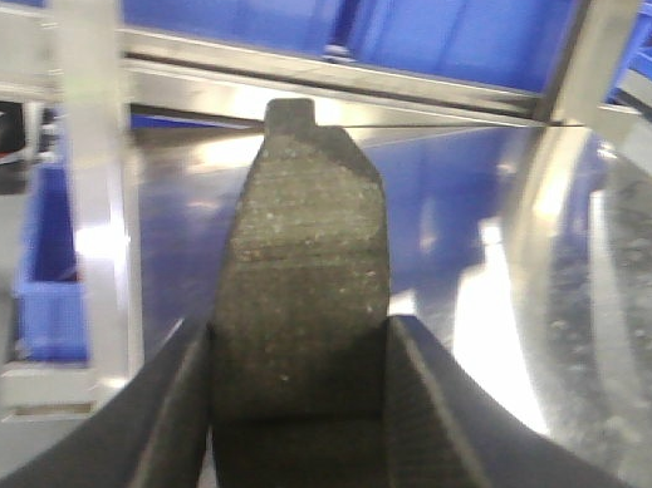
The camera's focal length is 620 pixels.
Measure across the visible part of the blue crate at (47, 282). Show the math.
Real size: about 33.8 cm
Edge pixels: (37, 167), (54, 360)
Apparent size = sqrt((54 - 37)^2 + (360 - 167)^2) = 194 px
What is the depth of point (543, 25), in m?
0.847
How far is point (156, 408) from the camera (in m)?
0.085
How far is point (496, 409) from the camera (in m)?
0.086
